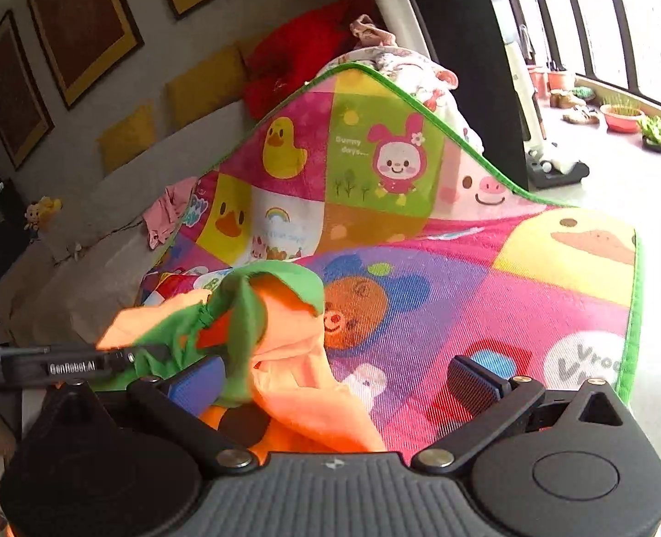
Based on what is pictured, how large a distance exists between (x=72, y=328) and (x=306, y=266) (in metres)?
1.245

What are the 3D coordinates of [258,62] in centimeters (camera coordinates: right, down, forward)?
(-24.9, -70.7, 100.4)

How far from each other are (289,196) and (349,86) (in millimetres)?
225

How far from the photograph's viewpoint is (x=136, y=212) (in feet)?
4.672

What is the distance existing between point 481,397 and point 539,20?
3.846 meters

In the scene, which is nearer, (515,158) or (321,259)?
(321,259)

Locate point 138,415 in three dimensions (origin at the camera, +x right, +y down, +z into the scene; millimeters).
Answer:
(-51, 39, 75)

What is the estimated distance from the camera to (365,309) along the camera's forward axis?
30.0cm

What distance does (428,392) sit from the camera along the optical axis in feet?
0.714

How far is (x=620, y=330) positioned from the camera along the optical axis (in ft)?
0.588

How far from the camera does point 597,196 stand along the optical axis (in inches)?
43.28

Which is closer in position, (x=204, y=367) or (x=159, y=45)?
(x=204, y=367)

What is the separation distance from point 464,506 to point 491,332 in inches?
8.42

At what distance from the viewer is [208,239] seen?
2.638 feet

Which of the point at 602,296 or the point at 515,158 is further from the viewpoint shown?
the point at 515,158

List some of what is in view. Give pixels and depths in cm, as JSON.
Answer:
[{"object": "mat", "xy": [515, 288], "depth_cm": 25.2}, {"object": "red cushion", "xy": [303, 58], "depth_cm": 85.1}, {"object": "pink garment", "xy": [170, 214], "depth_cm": 100.8}]

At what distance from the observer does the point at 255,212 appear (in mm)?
685

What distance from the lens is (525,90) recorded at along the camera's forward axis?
1.039m
